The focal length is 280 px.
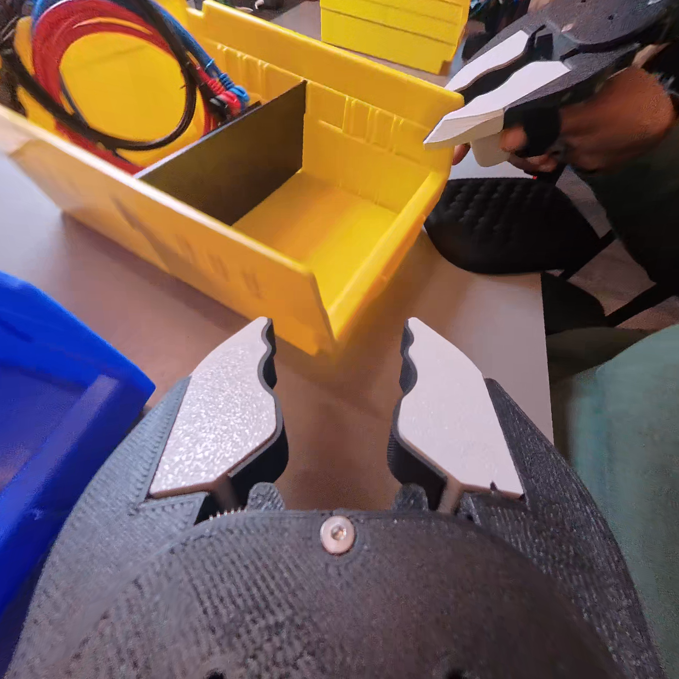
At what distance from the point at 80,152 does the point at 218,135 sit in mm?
88

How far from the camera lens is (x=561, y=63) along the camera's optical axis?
0.19 m

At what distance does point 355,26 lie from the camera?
0.58m

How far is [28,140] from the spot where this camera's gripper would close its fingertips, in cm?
19.6

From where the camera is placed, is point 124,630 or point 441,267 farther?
point 441,267

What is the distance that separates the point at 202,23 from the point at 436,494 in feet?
1.29

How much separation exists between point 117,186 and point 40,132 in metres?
0.05

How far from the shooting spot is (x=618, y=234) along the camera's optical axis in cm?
31.0

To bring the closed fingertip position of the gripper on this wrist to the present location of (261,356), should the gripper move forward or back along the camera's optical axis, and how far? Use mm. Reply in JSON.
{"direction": "back", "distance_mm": 45}

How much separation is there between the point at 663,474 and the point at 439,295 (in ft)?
0.56

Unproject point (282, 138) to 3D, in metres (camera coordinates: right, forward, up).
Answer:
(-0.051, 0.257, 0.181)

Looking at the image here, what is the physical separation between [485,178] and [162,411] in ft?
1.24

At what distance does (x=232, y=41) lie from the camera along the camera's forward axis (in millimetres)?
250

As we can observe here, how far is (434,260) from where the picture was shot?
0.899 feet

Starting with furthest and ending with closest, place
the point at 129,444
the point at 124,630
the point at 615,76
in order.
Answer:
the point at 615,76
the point at 129,444
the point at 124,630

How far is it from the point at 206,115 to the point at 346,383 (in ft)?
0.82

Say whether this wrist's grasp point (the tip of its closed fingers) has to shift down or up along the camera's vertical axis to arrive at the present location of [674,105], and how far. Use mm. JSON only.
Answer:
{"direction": "up", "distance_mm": 167}

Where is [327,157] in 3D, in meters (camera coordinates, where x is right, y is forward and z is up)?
(-0.012, 0.282, 0.180)

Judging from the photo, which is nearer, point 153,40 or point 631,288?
point 153,40

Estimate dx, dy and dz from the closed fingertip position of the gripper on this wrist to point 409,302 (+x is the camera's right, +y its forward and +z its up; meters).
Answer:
(0.060, 0.101, 0.022)

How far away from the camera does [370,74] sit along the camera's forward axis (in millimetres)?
224

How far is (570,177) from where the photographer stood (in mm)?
1853

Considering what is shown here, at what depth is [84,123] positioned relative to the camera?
0.21m

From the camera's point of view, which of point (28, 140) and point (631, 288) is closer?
point (28, 140)

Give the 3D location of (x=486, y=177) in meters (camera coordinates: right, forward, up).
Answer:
(0.166, 0.322, 0.183)

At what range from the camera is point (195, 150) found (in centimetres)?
18.9

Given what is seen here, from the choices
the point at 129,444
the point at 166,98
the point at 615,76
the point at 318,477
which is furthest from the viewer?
the point at 166,98
